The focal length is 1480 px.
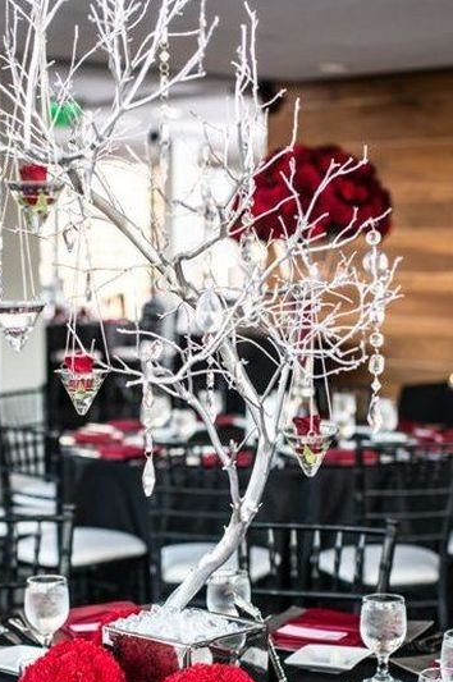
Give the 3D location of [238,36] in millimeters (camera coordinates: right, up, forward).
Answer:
(66, 1671, 8265)

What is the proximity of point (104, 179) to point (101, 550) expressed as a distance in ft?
10.5

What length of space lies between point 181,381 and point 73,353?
39cm

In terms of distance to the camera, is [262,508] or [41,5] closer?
[41,5]

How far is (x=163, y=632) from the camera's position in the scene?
8.42 ft

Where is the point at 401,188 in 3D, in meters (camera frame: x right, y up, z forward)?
(1.24, 1.08, 10.66)

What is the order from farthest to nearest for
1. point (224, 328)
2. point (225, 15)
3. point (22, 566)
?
1. point (225, 15)
2. point (22, 566)
3. point (224, 328)

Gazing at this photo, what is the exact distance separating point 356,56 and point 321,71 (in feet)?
3.19

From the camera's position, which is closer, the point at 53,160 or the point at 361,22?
the point at 53,160

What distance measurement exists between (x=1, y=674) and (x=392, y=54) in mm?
7093

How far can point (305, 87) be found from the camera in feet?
37.2

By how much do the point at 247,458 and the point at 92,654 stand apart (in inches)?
124

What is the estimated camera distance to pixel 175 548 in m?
5.35

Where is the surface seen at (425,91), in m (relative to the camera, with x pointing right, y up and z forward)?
(1.39, 1.74, 10.49)

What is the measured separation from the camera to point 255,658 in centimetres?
256

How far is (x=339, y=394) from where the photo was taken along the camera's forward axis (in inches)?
258

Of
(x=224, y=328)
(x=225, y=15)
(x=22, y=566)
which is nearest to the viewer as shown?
(x=224, y=328)

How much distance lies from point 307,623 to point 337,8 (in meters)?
4.81

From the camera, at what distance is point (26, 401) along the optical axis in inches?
309

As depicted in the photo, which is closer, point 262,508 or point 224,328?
point 224,328

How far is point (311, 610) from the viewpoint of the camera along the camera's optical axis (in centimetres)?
336

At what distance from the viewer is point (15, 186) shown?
2.79 meters

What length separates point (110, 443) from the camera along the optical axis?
238 inches
